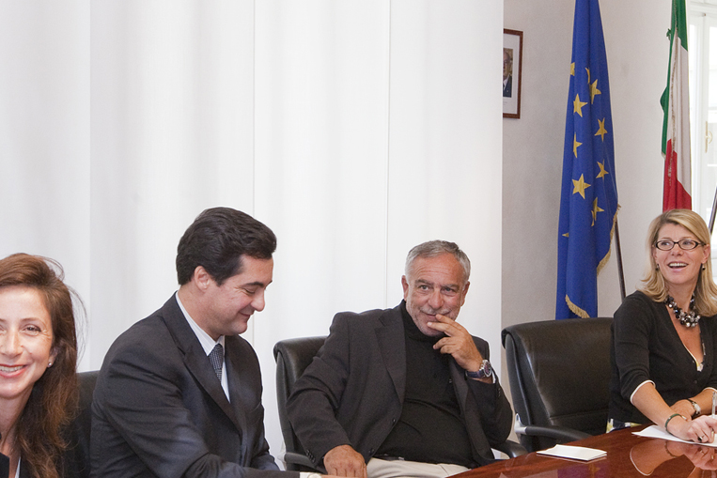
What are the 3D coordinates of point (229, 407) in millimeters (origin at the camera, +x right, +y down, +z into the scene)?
(-301, 395, 2361)

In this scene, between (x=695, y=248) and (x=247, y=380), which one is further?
(x=695, y=248)

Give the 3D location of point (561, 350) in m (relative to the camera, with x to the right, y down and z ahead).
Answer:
(0.69, 0.38, 3.34)

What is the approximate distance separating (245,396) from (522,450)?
0.90 metres

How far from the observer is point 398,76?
4.17 meters

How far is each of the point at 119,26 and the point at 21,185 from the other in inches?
24.5

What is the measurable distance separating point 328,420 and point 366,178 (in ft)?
4.86

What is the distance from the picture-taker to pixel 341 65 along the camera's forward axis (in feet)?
13.0

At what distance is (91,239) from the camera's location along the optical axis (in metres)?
3.30

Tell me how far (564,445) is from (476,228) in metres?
1.86

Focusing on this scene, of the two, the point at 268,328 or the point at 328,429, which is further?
the point at 268,328

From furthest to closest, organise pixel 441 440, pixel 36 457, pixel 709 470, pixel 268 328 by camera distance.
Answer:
pixel 268 328
pixel 441 440
pixel 709 470
pixel 36 457

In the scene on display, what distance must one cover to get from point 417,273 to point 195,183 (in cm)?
95

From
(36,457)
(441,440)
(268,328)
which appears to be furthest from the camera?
(268,328)

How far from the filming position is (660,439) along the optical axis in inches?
106

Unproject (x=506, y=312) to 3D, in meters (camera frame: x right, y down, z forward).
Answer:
(0.73, 0.36, 4.90)

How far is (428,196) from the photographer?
4246 mm

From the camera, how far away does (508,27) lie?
4.84 m

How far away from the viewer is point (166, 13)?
342 centimetres

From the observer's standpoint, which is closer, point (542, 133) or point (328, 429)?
point (328, 429)

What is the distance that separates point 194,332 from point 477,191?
2248 mm

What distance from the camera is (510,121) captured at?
4.86 metres

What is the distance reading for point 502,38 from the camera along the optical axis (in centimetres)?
449
